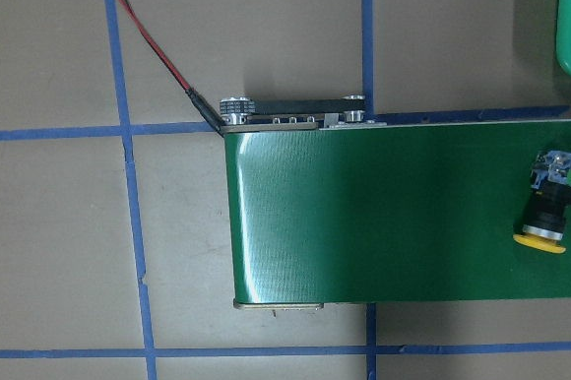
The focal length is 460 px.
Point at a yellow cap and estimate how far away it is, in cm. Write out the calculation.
Location: (544, 244)
Opposite edges: (513, 236), (565, 249)
Span in the image = sqrt((565 - 513)**2 + (249 - 236)**2) = 54 px
Actual span ~ 4.2 cm
Depth = focal length * actual span / span in the image = 460 * 4.2 / 54 = 35.8 cm
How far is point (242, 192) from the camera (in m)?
0.384
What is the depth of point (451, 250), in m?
0.384
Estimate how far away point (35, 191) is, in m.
0.467
